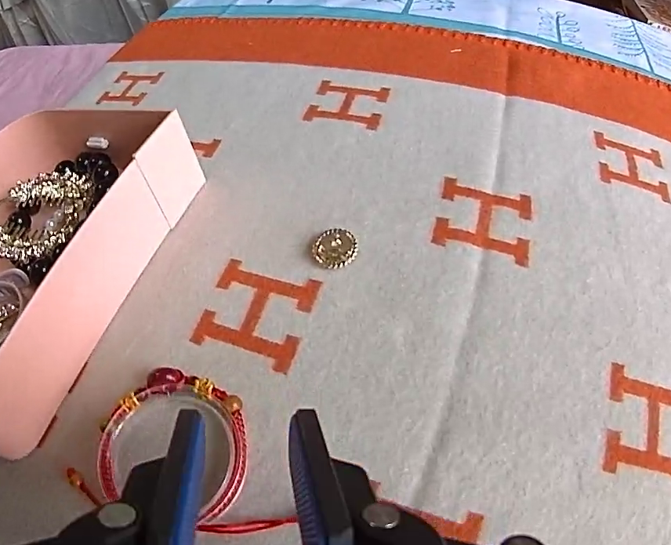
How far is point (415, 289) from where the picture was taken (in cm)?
19.8

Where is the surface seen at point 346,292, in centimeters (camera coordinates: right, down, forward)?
(0.4, 0.8, 20.1)

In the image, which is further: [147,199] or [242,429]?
[147,199]

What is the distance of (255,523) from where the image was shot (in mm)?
145

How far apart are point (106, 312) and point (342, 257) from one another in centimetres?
10.8

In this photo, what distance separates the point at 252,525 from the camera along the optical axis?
5.67 inches

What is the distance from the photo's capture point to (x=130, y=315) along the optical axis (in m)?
0.203

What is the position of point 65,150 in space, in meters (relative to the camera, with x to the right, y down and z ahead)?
(-0.163, -0.078, 0.256)

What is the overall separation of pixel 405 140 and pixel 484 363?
5.16 inches

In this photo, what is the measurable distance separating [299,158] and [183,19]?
25.7 centimetres

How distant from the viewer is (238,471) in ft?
0.511

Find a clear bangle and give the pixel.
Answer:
[166, 453]

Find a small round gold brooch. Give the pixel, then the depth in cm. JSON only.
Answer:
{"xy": [336, 247], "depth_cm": 21.2}

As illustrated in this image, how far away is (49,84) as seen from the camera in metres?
0.621

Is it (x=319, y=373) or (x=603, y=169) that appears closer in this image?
(x=319, y=373)

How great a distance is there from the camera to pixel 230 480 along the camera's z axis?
0.503 ft

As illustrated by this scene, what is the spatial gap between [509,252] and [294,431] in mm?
138

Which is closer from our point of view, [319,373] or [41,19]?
[319,373]

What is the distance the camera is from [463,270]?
0.201 meters
